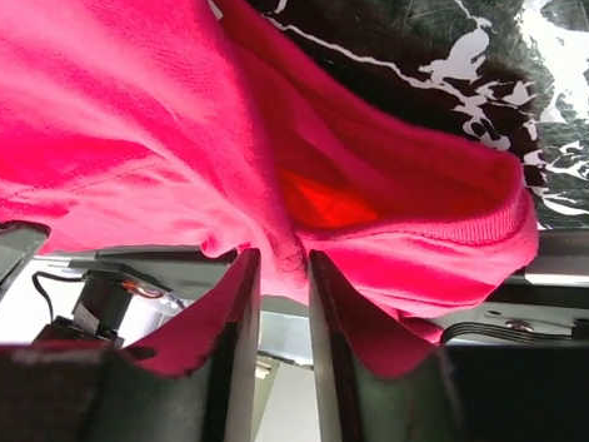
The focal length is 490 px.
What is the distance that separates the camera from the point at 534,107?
4.56 inches

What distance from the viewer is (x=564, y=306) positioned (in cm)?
21.0

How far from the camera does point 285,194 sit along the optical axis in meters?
0.150

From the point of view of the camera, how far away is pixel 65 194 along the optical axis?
0.194 meters

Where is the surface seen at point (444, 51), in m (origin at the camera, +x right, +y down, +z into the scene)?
(0.034, -0.038, 0.109)

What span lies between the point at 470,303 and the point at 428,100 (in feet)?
0.402

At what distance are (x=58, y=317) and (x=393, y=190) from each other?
0.568 metres

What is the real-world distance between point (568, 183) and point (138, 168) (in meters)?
0.145

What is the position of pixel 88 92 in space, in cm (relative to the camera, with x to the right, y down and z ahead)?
(-5.7, -3.6, 13.2)

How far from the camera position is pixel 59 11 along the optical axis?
10.1 cm

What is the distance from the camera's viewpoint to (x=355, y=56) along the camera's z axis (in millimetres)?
119

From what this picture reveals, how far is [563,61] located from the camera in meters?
0.101

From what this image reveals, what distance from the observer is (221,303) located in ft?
0.329

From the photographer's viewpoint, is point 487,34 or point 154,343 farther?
point 487,34

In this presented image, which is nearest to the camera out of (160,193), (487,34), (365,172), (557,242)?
(487,34)

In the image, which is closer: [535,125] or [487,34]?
[487,34]

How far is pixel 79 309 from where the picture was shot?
1.965ft

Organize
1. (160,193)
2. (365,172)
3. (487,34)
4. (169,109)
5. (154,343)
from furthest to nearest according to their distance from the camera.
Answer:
(160,193), (365,172), (169,109), (487,34), (154,343)

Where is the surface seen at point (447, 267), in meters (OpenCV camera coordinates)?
(0.063, 0.019, 0.203)

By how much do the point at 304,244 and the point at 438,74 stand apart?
6.4cm

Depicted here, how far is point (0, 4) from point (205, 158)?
0.199 ft

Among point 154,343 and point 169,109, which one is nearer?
point 154,343

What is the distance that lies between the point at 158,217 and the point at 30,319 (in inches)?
26.69
